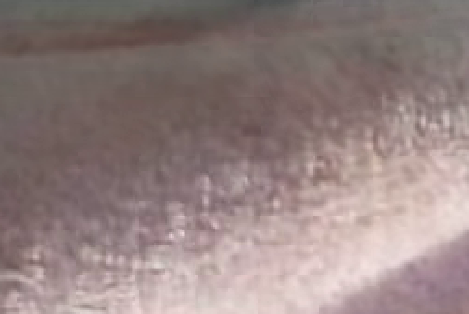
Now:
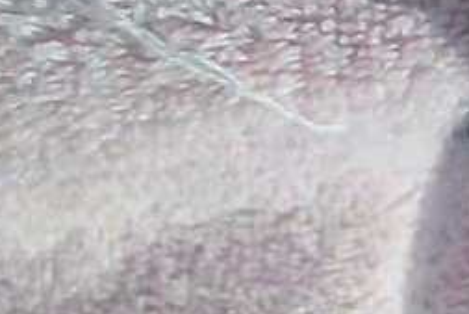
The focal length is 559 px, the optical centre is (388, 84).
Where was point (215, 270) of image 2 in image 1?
out of view
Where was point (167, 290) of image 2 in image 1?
out of view
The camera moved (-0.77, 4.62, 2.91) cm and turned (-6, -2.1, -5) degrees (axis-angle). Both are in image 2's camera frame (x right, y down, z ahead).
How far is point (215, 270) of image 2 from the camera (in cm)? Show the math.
Same point in image 1: out of view, so can't triangulate
Depth by eye ≈ 10.6 cm
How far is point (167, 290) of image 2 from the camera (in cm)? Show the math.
Same point in image 1: out of view, so can't triangulate
Depth by eye ≈ 10.5 cm
